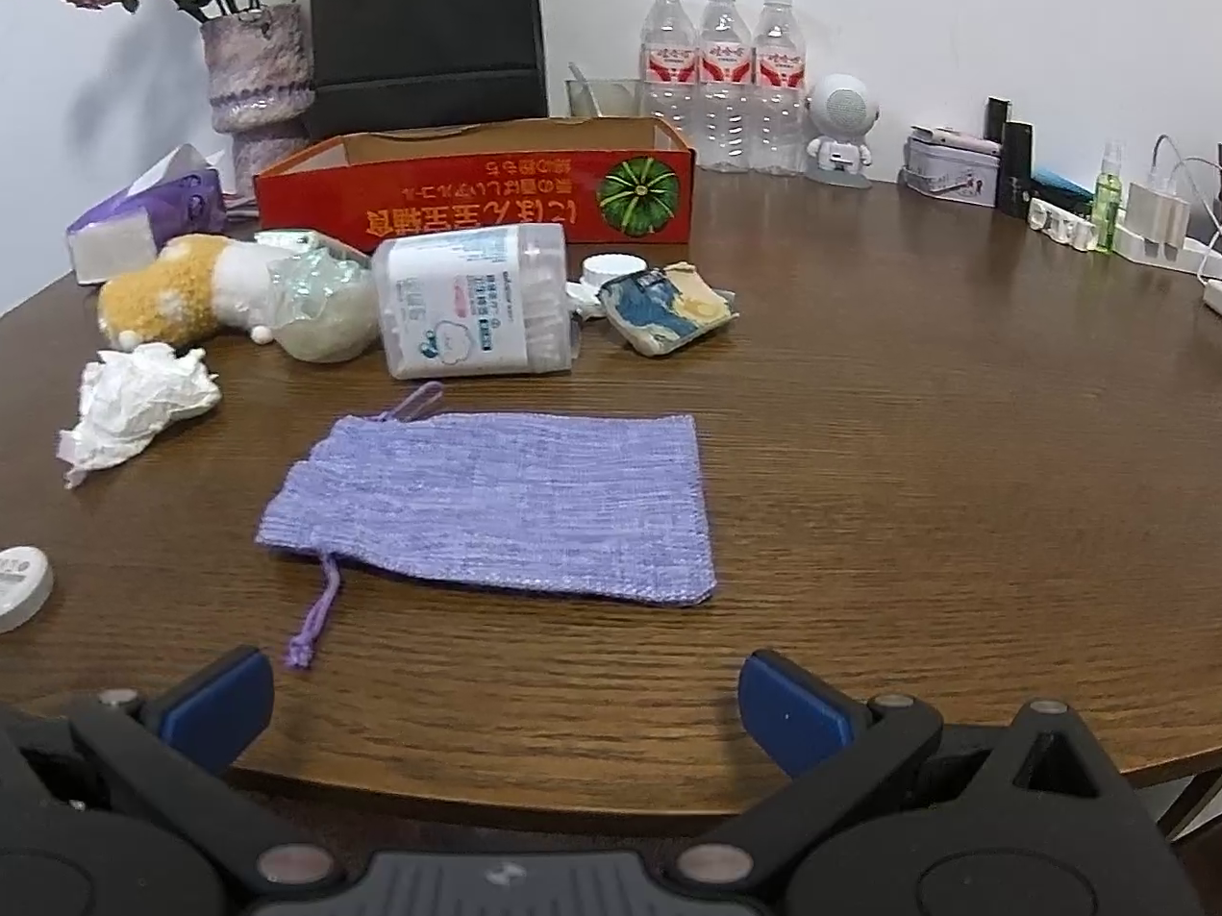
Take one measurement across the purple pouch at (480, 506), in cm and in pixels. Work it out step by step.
Real size ~ 15.0 cm
Endpoints: (260, 542), (700, 471)
Size in the image = sqrt((700 - 260)**2 + (542 - 471)**2) = 446 px
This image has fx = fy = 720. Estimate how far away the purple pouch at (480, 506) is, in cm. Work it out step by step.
Distance from the camera = focal length * real size / size in the image = 720 * 15.0 / 446 = 24.2 cm
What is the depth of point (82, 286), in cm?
57.6
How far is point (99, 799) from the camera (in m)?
0.074
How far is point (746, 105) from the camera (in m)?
0.705
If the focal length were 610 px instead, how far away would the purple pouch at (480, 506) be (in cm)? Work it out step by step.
Distance from the camera = focal length * real size / size in the image = 610 * 15.0 / 446 = 20.5 cm
